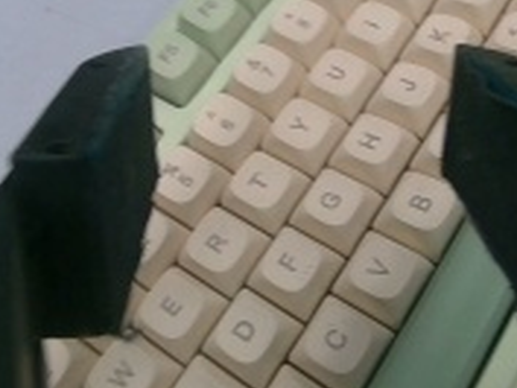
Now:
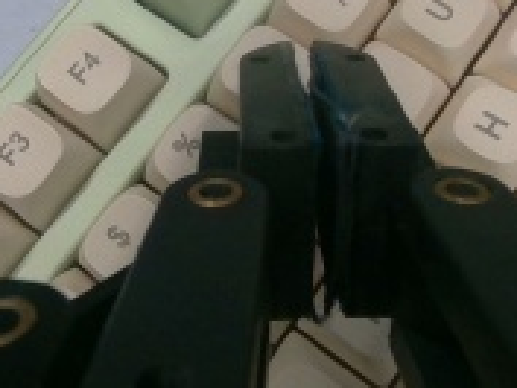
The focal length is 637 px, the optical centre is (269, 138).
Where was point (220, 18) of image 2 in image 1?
[196, 94]
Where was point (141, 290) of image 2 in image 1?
on the gripper
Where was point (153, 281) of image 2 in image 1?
on the gripper
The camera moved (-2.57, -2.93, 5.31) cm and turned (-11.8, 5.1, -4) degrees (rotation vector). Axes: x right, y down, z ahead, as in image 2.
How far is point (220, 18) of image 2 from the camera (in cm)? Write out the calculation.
In image 1: (196, 94)
Lens distortion: small
Corrected for the turn = (196, 94) rotated by (11.8, -5.1, 4) degrees = (142, -51)
Shift in x = 142 − 220 = -78 px
Pixels from centre = 142 − 269 = -127 px
Depth = (focal length × move right − pixels from centre × move ahead) / shift = (637 × (-2.57) − (-127) × 5.31) / (-78) = (-1637.09 − (-674.37)) / (-78) = -962.72 / (-78) = 12.3 cm
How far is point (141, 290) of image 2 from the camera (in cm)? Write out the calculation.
In image 1: it moves with the camera, so can't triangulate
Estimated depth ≈ 6.2 cm
